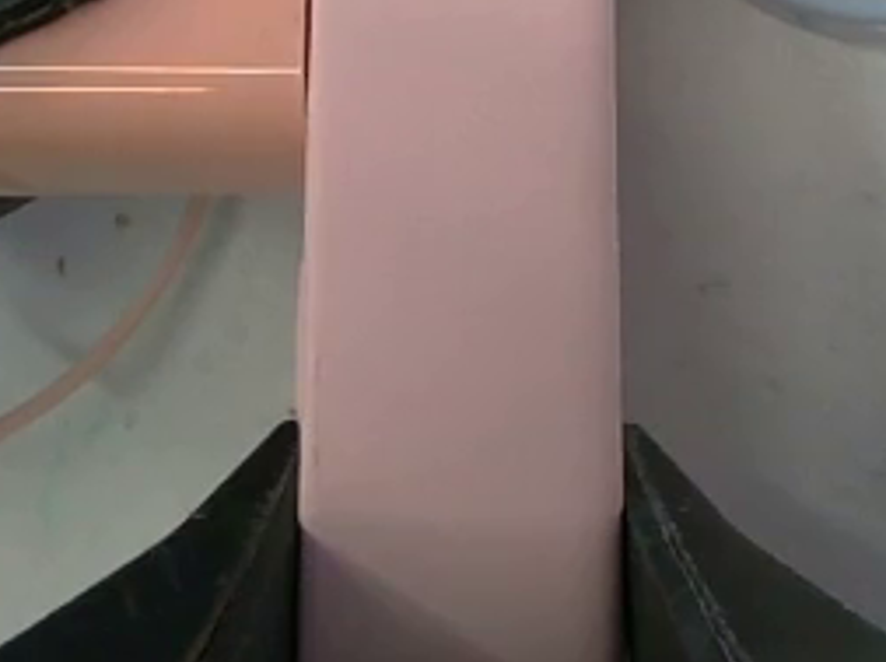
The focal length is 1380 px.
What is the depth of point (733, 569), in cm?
10.1
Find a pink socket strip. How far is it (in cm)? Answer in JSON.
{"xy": [457, 376], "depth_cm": 11.4}
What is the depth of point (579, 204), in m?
0.117
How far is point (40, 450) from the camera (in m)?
0.229
